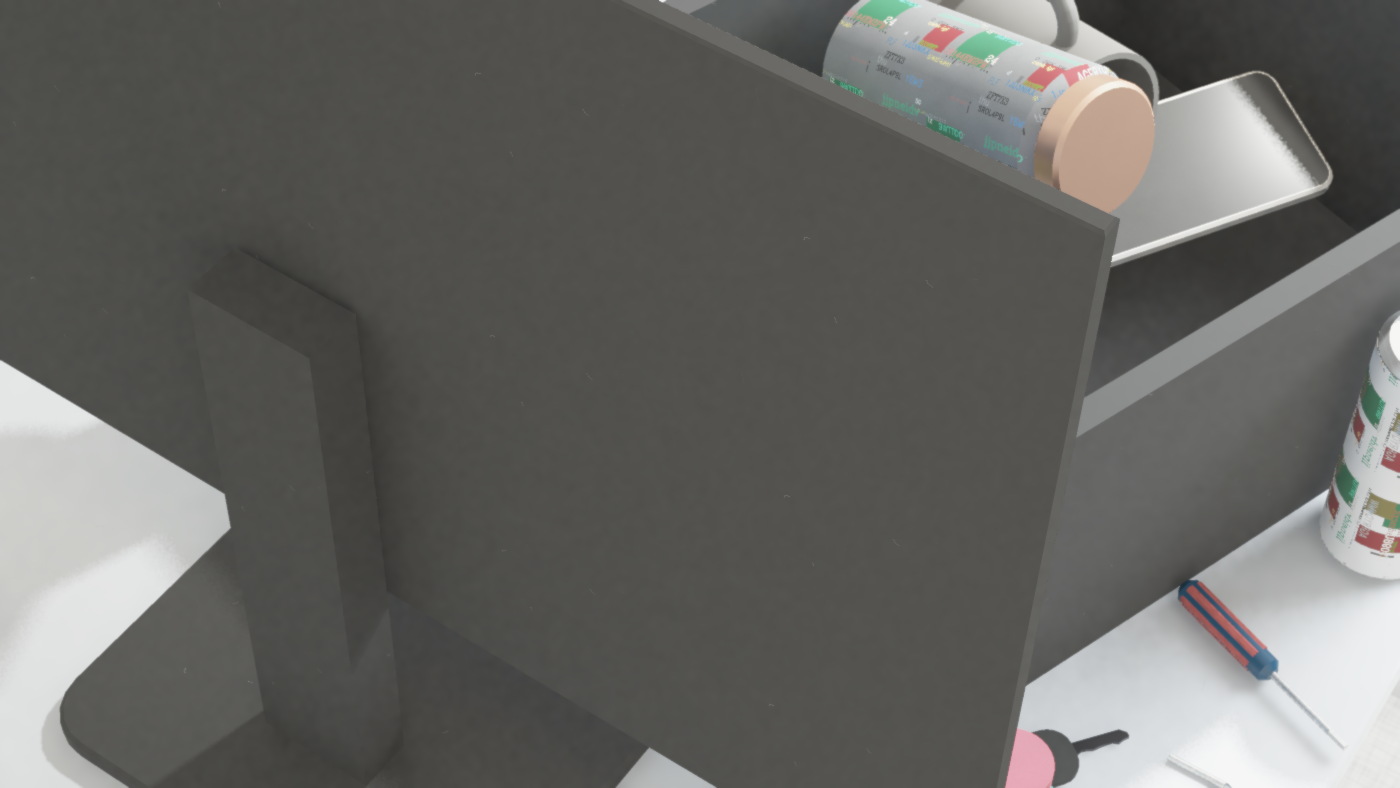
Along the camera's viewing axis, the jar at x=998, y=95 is 1137 mm out.
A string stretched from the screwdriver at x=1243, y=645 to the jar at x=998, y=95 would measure 264 mm.
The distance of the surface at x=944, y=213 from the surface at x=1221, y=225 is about 574 mm.
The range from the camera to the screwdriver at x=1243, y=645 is 1167 mm.
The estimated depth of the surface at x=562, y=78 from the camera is 771 mm.
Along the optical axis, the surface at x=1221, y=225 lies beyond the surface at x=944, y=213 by 544 mm.
